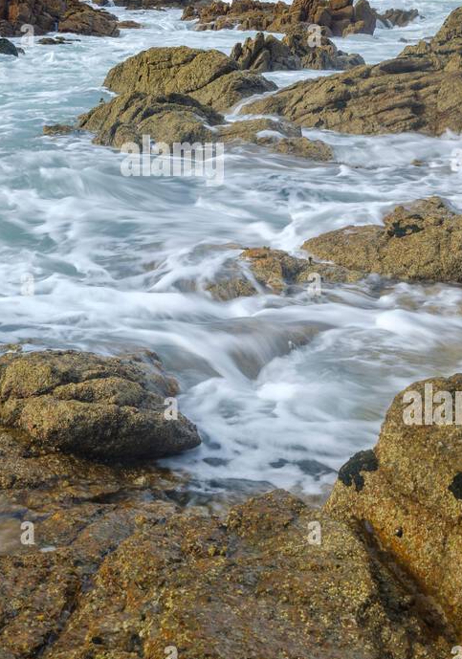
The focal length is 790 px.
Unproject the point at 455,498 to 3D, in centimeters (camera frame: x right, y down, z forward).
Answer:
(97, 72, 371)

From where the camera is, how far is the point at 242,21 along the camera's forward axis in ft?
117

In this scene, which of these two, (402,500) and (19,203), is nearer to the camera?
(402,500)

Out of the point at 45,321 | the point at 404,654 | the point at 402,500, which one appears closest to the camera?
the point at 404,654

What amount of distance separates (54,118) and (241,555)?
55.2 feet

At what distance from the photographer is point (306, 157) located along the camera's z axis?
14188 millimetres

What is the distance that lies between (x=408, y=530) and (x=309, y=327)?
12.7 ft

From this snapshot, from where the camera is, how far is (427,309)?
799 centimetres

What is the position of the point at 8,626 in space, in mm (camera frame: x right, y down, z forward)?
(-901, 1179, 3355)

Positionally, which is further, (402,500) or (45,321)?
(45,321)

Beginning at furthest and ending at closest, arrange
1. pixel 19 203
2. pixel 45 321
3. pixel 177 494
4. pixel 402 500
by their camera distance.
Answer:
1. pixel 19 203
2. pixel 45 321
3. pixel 177 494
4. pixel 402 500

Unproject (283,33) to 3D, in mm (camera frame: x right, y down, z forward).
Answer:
(2166, -11850, 30838)

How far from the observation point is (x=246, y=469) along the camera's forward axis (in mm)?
5331

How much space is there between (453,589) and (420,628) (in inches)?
8.9

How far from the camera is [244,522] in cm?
414

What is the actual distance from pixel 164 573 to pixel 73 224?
802cm

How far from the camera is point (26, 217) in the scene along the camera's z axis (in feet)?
36.6

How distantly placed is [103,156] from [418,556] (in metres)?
11.7

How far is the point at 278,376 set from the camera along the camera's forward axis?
6837 millimetres

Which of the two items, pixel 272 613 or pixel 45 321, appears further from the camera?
pixel 45 321

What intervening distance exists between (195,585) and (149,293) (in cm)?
514

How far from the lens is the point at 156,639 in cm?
320

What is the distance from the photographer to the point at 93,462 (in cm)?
509
